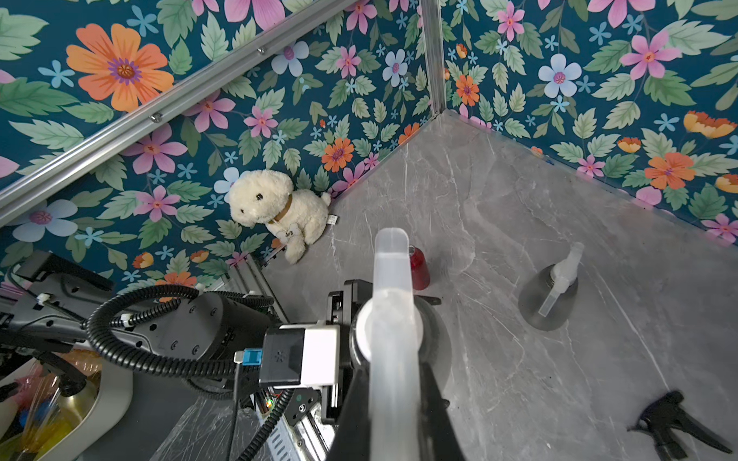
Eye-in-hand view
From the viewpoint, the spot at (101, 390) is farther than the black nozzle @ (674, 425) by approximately 22.8 centimetres.
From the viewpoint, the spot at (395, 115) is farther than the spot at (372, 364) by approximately 73.5 centimetres.
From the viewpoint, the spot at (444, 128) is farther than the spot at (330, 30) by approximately 23.0 centimetres.
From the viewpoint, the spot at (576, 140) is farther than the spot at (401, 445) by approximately 52.4 centimetres.
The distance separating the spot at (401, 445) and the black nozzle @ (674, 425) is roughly 56.9 centimetres.
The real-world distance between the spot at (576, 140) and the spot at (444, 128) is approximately 34.6 centimetres.
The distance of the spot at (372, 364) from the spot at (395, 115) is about 82.5 centimetres.
